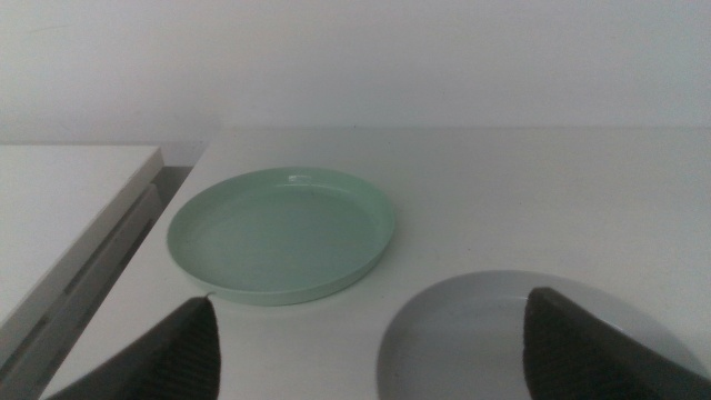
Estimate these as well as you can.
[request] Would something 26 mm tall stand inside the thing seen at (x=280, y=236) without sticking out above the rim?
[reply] No.
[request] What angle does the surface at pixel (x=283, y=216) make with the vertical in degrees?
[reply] 90 degrees.
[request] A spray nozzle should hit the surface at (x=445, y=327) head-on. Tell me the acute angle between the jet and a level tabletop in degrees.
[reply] 89 degrees.
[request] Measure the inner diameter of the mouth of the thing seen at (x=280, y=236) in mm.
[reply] 185 mm.
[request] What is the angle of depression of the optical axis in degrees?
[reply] 32 degrees.
